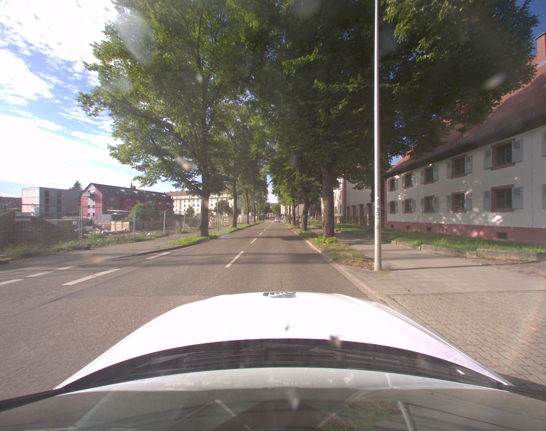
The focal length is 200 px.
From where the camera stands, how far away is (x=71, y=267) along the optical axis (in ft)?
21.2

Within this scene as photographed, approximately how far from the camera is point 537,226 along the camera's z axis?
39.0 feet

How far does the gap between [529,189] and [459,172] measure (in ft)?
22.6

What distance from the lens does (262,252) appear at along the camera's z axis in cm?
896

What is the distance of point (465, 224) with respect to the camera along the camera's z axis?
1637 centimetres

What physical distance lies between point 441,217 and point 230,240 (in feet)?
62.5

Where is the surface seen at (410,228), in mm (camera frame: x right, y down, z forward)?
(15252, 1614, 23390)

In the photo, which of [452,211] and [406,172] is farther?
[406,172]

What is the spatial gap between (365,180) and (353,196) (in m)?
29.8

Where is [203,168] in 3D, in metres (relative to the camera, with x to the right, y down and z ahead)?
(-5.41, -3.34, 15.01)

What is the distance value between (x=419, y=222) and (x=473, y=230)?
602cm

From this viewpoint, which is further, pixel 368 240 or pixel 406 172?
pixel 406 172

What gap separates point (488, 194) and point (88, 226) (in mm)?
93345

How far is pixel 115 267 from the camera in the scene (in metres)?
6.56

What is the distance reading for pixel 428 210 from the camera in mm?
20590

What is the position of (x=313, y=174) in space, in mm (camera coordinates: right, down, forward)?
(3734, -4059, 20895)

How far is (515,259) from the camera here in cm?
624

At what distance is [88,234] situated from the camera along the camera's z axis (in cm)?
1440

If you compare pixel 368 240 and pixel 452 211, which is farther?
pixel 452 211

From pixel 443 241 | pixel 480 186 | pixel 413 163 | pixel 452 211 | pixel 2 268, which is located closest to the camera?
pixel 2 268

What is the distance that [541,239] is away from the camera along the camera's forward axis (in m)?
11.6

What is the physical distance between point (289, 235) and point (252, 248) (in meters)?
8.02

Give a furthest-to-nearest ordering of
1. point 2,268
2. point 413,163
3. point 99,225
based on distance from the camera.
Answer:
1. point 99,225
2. point 413,163
3. point 2,268
